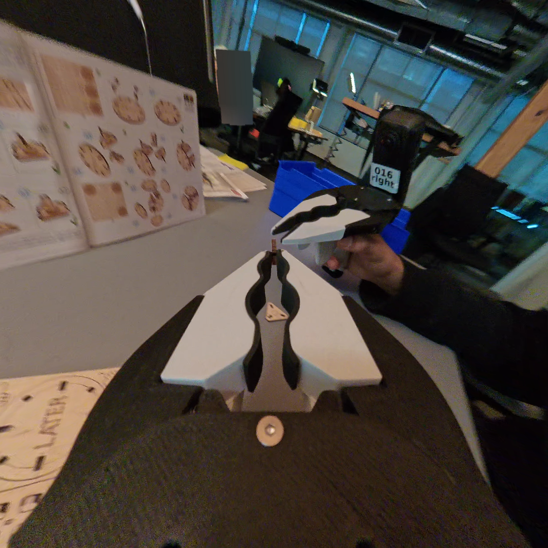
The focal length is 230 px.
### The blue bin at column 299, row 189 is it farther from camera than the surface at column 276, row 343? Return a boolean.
True

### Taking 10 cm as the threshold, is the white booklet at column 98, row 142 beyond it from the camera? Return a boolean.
True

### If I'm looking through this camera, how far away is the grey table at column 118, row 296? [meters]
Close to 0.216 m.

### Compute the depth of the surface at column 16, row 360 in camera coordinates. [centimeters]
I'd say 15.3 cm.

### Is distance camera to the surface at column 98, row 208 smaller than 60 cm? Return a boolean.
True

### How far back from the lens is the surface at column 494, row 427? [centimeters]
That's 26.1 cm.

